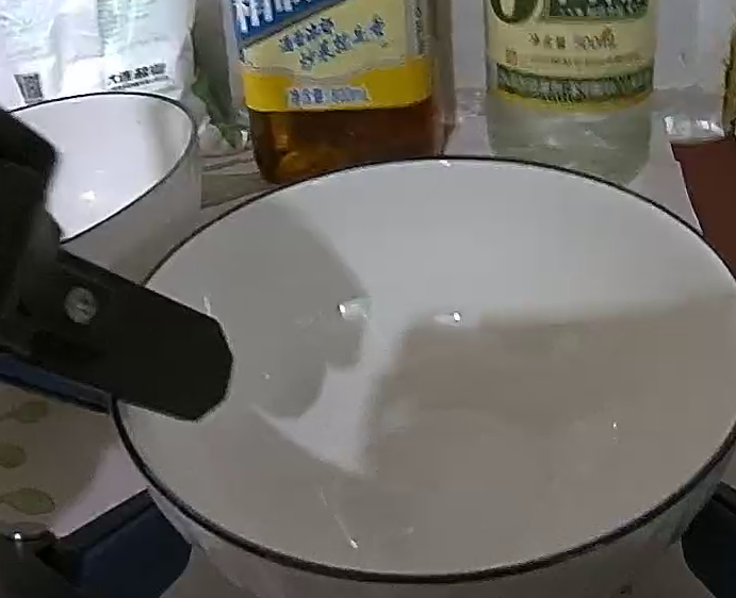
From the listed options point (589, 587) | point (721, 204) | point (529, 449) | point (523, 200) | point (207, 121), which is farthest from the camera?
point (207, 121)

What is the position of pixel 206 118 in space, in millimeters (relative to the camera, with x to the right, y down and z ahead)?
(-73, -81, 346)

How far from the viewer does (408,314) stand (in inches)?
7.05

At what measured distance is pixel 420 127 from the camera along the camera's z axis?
30.2 centimetres

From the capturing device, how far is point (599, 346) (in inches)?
6.10

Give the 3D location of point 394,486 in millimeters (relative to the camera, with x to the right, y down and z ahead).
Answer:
(5, 36, 151)

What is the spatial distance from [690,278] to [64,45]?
0.941ft

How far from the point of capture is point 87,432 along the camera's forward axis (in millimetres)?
211

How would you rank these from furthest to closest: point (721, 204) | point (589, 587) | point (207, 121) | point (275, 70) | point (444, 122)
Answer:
point (207, 121) > point (444, 122) > point (275, 70) > point (721, 204) > point (589, 587)

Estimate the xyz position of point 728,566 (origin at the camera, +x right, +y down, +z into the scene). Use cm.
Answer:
(5.1, 3.9, 10.1)

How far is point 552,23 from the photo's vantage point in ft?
0.84

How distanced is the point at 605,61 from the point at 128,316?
209mm

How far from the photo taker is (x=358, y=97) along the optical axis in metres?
0.29

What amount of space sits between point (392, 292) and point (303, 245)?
0.076 ft

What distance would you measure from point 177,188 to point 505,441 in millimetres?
109

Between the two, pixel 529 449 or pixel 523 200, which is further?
pixel 523 200

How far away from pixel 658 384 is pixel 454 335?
50 mm

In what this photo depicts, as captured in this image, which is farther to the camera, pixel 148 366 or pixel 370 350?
pixel 370 350

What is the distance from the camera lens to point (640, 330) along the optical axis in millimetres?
147

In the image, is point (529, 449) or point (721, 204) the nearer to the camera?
point (529, 449)

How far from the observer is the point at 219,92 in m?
0.34

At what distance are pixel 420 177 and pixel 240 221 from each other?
42 millimetres

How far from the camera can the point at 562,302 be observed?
165mm
